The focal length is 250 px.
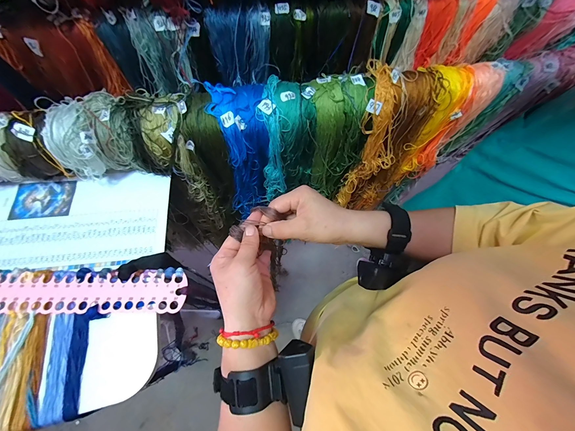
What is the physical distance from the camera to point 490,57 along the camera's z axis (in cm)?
59.9

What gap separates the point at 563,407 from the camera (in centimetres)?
12.3

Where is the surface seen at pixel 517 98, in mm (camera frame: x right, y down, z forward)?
(435, -222, 467)

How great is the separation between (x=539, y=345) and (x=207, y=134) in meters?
0.431

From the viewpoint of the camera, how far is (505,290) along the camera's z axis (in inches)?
7.33

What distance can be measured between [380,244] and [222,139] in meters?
0.296

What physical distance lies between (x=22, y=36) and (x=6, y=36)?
2.1 centimetres

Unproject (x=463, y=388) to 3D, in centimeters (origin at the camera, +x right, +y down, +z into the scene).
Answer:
(11.6, 11.3, 16.2)

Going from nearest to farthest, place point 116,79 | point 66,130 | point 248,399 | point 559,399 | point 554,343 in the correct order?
point 559,399 → point 554,343 → point 248,399 → point 66,130 → point 116,79

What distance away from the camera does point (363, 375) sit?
19.5cm

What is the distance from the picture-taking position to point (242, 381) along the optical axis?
23.4cm

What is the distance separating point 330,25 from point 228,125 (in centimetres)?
29.5

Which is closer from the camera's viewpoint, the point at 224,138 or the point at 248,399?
the point at 248,399

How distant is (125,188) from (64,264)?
0.148 meters

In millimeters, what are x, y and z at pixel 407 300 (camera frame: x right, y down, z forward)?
(117, 83, 240)

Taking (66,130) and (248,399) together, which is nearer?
(248,399)

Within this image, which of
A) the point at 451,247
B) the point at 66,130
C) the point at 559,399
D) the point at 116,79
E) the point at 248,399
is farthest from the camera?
the point at 116,79

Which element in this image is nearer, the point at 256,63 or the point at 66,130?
the point at 66,130

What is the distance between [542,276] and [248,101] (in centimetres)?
39.8

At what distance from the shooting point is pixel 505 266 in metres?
0.206

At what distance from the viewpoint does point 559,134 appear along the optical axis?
1.265 ft

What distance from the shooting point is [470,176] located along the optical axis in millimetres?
540

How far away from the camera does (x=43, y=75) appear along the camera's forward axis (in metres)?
0.437
